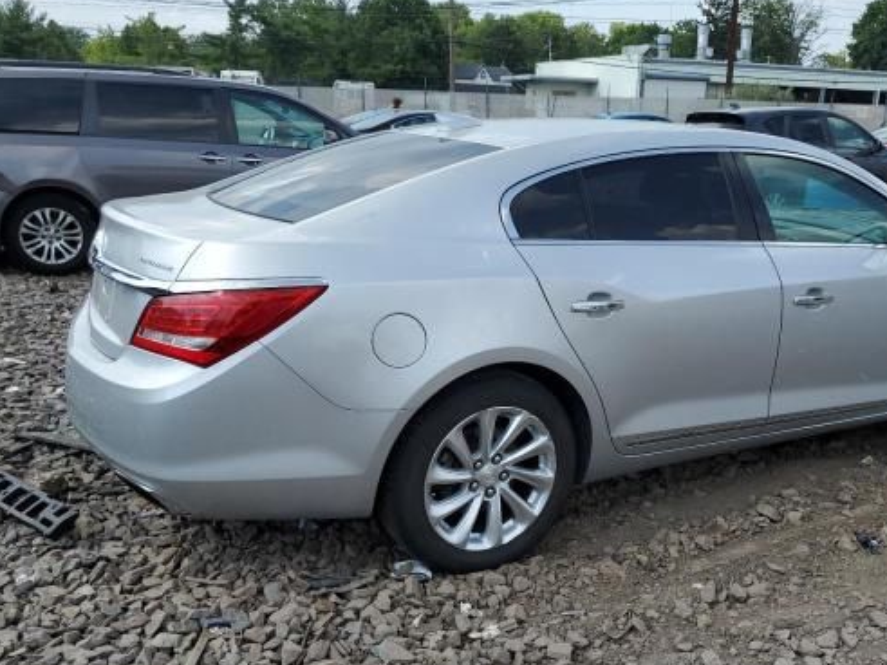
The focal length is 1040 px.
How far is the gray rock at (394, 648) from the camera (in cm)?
317.6
